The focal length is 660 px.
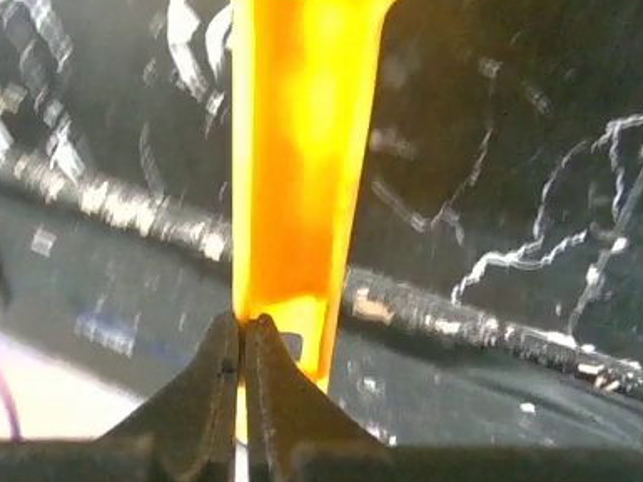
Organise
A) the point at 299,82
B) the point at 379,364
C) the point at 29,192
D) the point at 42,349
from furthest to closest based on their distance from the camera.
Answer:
1. the point at 42,349
2. the point at 29,192
3. the point at 379,364
4. the point at 299,82

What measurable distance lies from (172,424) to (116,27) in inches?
4.62

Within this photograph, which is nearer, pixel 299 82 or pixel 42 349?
pixel 299 82

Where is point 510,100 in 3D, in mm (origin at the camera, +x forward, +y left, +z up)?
(133, -37, 28)

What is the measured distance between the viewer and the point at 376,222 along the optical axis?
172 millimetres

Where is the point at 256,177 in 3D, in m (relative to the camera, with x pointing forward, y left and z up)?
(0.117, 0.012, 0.011)

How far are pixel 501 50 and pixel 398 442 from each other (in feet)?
0.545

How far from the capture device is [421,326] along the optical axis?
203 mm

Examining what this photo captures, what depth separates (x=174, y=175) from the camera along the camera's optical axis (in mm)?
194

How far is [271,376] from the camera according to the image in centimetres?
10.3

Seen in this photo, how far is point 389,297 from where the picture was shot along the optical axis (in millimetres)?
198

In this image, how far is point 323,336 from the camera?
0.479ft

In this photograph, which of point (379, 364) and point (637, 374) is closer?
point (637, 374)

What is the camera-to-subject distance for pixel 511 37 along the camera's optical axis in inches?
4.88

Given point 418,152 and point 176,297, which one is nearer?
point 418,152

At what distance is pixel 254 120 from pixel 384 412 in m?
0.157

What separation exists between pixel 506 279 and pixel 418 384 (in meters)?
0.068

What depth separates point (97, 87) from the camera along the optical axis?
18.2cm

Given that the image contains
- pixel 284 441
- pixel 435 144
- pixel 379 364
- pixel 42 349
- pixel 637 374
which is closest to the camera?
pixel 284 441

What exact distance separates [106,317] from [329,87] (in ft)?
0.688

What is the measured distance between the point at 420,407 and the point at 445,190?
0.101 m

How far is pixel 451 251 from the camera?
0.167 meters

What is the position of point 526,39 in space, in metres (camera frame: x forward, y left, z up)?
(0.123, -0.037, 0.037)
